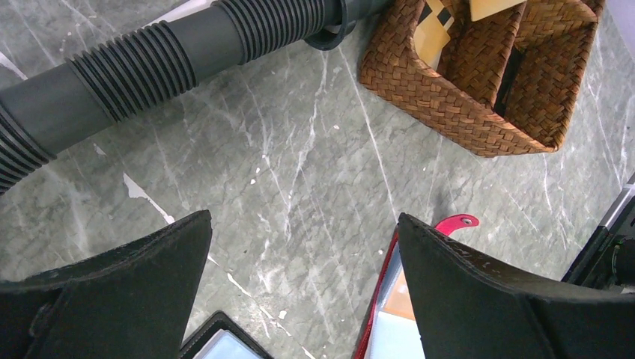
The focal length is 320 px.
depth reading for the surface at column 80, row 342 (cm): 7
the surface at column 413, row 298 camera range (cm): 13
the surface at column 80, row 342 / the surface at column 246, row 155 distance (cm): 22
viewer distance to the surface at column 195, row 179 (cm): 26
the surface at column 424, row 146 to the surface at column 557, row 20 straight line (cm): 19
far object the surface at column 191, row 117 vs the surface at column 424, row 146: surface at column 424, row 146
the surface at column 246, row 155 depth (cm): 28
